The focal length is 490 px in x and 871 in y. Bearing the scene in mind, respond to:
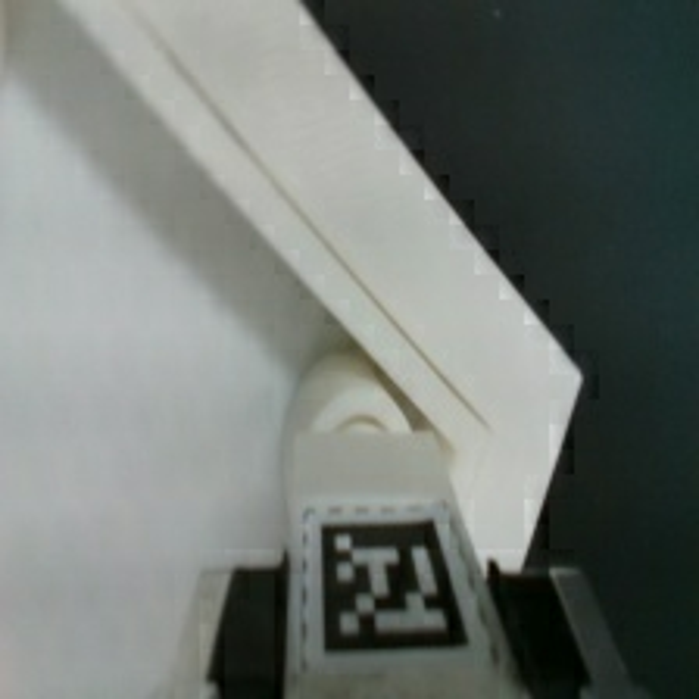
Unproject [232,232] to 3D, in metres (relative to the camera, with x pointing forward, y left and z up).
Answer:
(0.130, 0.032, 0.017)

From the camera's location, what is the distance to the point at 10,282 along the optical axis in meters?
0.119

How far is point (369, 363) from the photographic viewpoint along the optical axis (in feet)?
0.427

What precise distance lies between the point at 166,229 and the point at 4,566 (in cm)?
6.3

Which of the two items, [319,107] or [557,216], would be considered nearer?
[319,107]

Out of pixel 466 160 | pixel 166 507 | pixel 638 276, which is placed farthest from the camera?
pixel 638 276

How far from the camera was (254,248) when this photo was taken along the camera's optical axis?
132 millimetres

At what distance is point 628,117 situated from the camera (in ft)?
0.544

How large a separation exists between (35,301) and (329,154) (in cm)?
7.5

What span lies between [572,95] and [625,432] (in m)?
0.071

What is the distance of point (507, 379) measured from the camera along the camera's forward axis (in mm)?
130

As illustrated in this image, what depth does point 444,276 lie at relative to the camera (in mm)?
122

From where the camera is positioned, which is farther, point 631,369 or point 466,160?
point 631,369

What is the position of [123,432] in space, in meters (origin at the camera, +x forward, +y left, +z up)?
(0.128, 0.060, -0.013)

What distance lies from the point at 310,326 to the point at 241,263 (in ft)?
0.068

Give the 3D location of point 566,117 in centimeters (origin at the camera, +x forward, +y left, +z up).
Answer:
(16.0, -6.8, 4.1)

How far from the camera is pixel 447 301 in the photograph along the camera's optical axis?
0.404 feet

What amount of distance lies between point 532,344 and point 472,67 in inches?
2.06

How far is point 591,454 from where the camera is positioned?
174mm

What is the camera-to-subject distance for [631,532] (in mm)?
182

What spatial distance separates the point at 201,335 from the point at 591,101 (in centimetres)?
12.9

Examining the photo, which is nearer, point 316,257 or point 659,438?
point 316,257

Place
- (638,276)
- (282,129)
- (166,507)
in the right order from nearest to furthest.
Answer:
1. (282,129)
2. (166,507)
3. (638,276)
